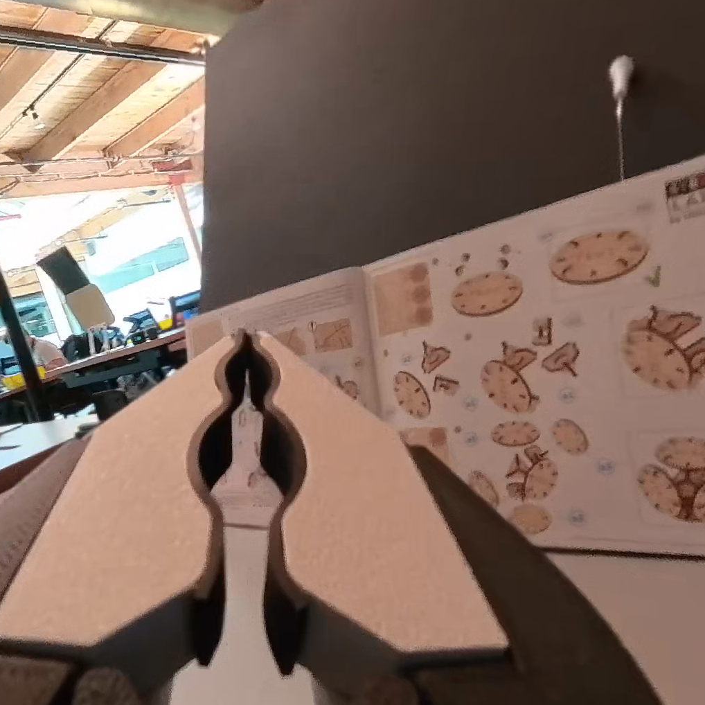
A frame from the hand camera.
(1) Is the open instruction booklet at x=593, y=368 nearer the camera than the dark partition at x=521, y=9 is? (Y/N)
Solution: Y
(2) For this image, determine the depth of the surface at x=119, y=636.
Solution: Roughly 5.9 cm.
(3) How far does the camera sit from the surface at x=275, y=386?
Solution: Maybe 10.9 cm.
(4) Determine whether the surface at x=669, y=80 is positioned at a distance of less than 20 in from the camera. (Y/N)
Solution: Y
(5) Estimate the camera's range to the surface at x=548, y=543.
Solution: 29.6 cm.
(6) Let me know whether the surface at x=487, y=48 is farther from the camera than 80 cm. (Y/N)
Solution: N
